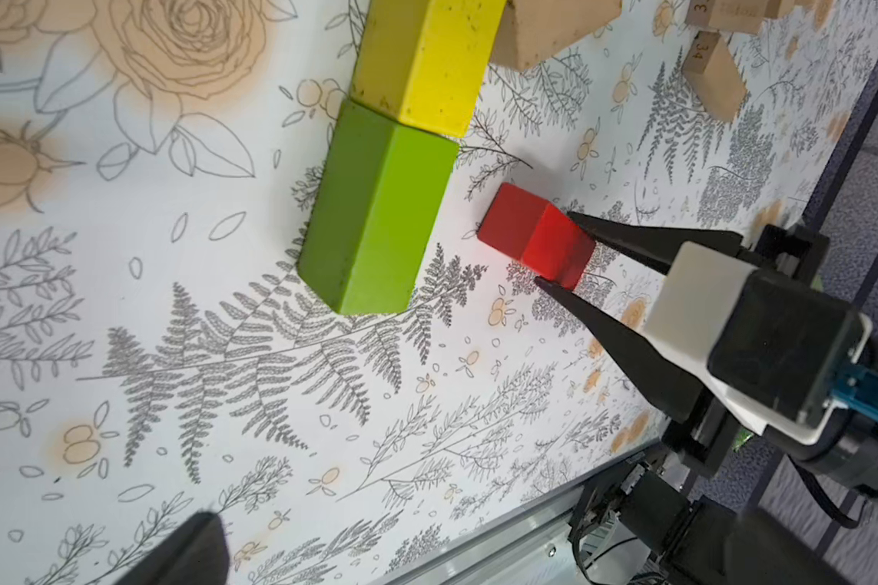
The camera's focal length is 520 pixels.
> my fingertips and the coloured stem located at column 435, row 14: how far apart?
12.3 cm, roughly.
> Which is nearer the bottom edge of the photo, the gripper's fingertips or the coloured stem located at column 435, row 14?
The gripper's fingertips are closer to the bottom edge than the coloured stem located at column 435, row 14.
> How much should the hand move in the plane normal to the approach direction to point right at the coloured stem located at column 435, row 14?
It's 1.0 cm left and 7.5 cm up in the gripper's frame.
